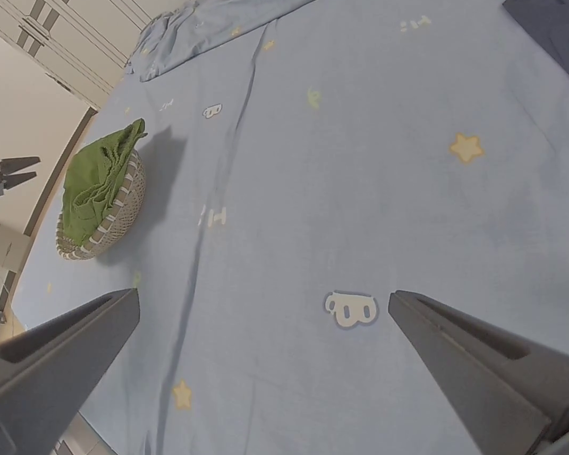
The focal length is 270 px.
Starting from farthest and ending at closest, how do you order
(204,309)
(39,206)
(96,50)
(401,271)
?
(39,206) > (96,50) > (204,309) > (401,271)

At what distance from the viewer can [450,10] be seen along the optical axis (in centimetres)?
30.4

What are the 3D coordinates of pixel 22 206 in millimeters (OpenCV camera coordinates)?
(-3025, -71, 2394)

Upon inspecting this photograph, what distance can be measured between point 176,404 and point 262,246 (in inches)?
9.07

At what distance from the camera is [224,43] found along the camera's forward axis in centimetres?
61.7

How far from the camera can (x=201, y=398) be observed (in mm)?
301

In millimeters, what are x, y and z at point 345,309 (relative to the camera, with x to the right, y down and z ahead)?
(58, 80, 266)

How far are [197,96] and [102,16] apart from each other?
124.6cm

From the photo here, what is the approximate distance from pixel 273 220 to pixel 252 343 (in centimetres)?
14.4

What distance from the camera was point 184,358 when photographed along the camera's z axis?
1.092ft

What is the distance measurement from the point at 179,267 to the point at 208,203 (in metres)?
0.106

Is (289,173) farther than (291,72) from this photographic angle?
No

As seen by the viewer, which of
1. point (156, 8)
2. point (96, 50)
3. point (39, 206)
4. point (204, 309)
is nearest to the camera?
point (204, 309)

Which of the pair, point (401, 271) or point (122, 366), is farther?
point (122, 366)

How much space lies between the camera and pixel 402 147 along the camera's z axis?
28.9 centimetres

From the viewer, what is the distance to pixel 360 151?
1.030ft

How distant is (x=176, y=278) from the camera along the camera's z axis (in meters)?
0.389

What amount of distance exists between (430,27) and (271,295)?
0.431 metres

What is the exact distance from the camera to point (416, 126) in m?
0.287

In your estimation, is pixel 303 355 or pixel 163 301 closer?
pixel 303 355

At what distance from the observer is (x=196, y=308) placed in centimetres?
35.3

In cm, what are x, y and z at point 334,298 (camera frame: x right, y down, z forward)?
(4.9, 7.1, 27.5)

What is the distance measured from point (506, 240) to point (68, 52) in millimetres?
2308
